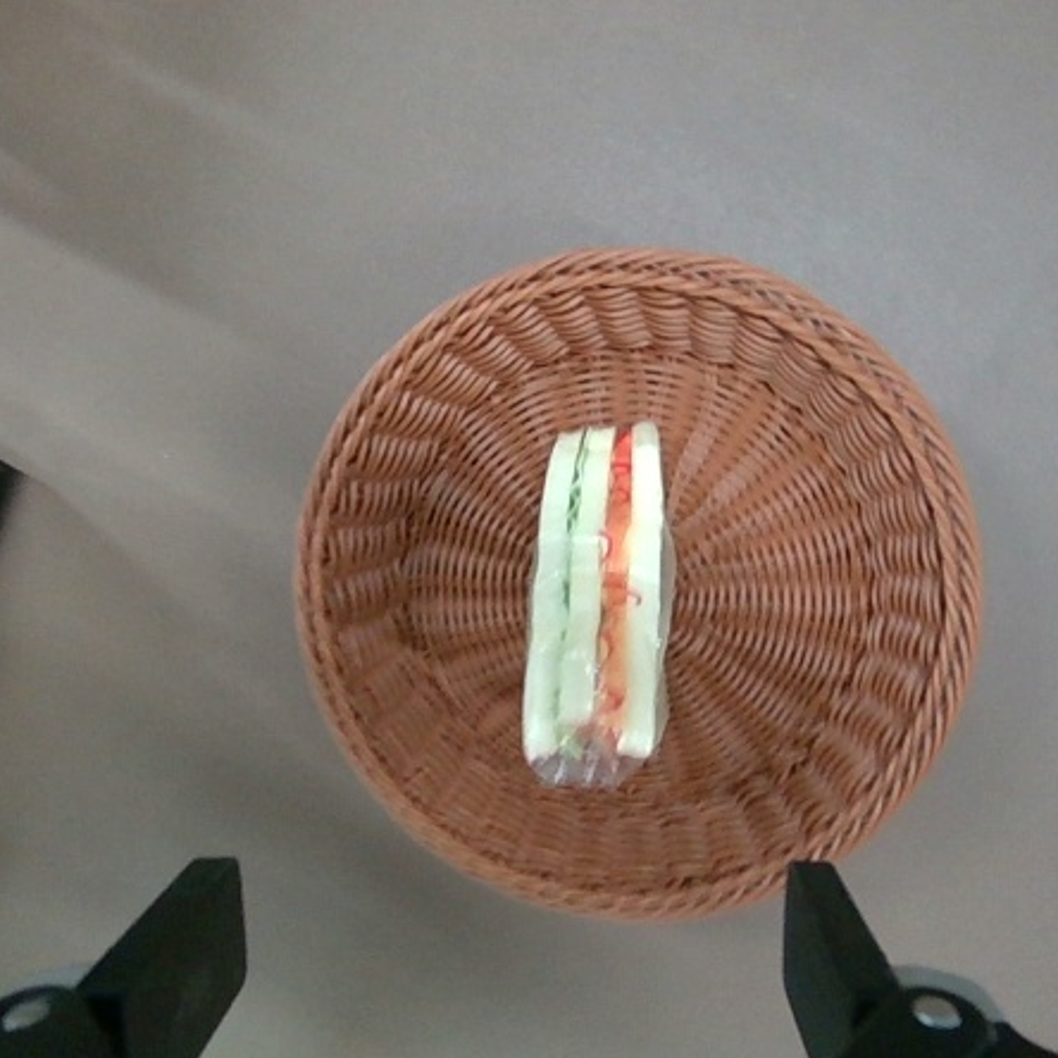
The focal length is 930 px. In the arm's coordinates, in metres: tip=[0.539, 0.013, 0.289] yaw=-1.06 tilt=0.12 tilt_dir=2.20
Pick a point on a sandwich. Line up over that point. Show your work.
Sandwich: at (601, 601)
Where the gripper would land: (611, 628)
Gap right in the picture ≈ -0.005 m
Gap up in the picture ≈ 0.008 m
Picture right, in the arm's axes = (cos(yaw), sin(yaw)) = (cos(-1.06), sin(-1.06)) = (0.489, -0.872)
Picture up, in the arm's axes = (-sin(yaw), cos(yaw)) = (0.872, 0.489)
Move = gap right × picture right + gap up × picture up = -0.005 × (0.489, -0.872) + 0.008 × (0.872, 0.489) = (0.005, 0.008) m
Goal = tip + move = (0.539, 0.013) + (0.005, 0.008) = (0.544, 0.021) m
Distance to move = √(0.005² + 0.008²) = 0.009 m
Lined up to begin with (within 0.02 m)? 0.009 < 0.02, so yes
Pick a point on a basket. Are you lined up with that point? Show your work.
Basket: at (847, 592)
Where the gripper would land: (611, 628)
Gap right in the picture ≈ 0.101 m
Gap up in the picture ≈ -0.003 m
Picture right, in the arm's axes = (cos(yaw), sin(yaw)) = (cos(-1.06), sin(-1.06)) = (0.489, -0.872)
Picture up, in the arm's axes = (-sin(yaw), cos(yaw)) = (0.872, 0.489)
Move = gap right × picture right + gap up × picture up = 0.101 × (0.489, -0.872) + (-0.003) × (0.872, 0.489) = (0.047, -0.090) m
Goal = tip + move = (0.539, 0.013) + (0.047, -0.090) = (0.586, -0.077) m
Distance to move = √(0.047² + (-0.090)²) = 0.102 m
Lined up (within 0.02 m)? 0.102 ≥ 0.02, so no
